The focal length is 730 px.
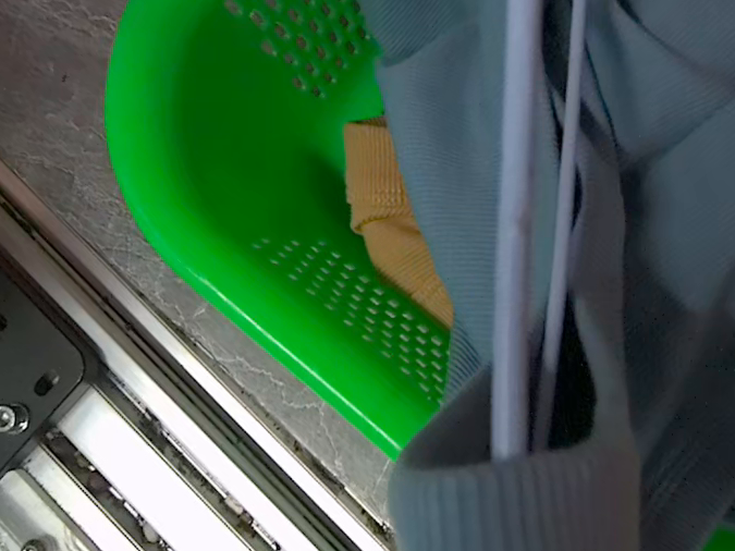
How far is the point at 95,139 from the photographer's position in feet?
1.119

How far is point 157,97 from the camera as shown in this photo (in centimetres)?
23.1

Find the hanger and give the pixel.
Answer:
(523, 99)

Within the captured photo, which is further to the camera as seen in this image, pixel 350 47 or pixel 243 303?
pixel 350 47

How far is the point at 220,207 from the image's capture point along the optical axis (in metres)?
0.234

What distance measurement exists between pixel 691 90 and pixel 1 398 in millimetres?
283

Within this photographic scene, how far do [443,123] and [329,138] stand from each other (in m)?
0.086

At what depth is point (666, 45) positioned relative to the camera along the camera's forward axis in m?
0.218

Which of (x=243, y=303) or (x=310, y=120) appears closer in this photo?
(x=243, y=303)

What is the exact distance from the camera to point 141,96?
23.0 cm

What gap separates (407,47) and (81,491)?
0.212m

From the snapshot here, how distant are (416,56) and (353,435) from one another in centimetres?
14.6

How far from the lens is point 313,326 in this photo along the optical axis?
0.214 m

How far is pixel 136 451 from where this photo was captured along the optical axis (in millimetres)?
321

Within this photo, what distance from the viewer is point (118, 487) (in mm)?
321

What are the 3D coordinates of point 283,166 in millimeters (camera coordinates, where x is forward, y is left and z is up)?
(281, 28, 38)

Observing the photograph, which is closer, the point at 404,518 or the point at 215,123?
the point at 404,518

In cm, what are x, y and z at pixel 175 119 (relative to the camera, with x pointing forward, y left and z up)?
(23.3, 5.5, 4.4)
